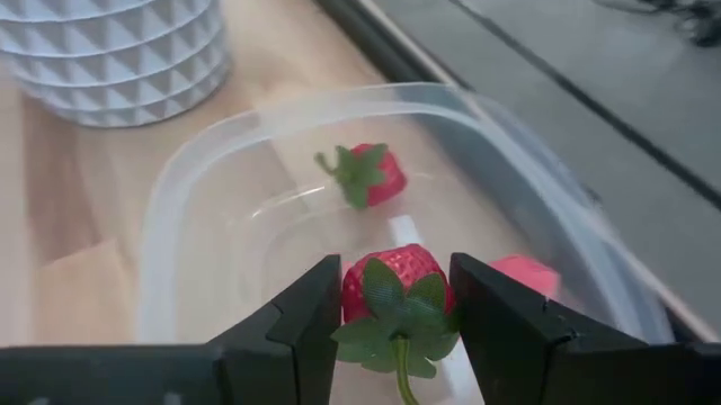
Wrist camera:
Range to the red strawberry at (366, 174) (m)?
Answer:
approx. 0.170 m
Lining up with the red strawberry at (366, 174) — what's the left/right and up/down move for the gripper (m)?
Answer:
left 0.008 m / up 0.009 m
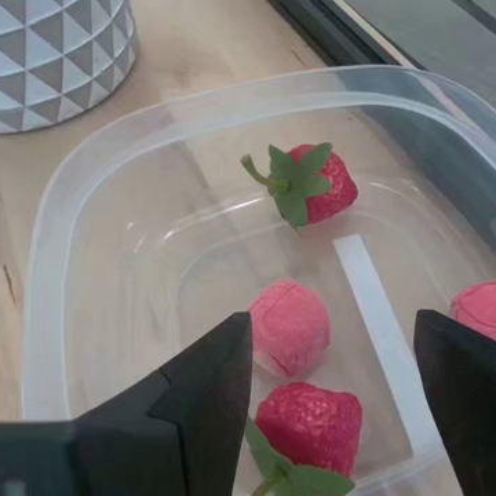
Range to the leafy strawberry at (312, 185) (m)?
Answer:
approx. 0.166 m
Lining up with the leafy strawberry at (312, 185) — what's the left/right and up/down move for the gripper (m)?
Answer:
left 0.003 m / up 0.020 m
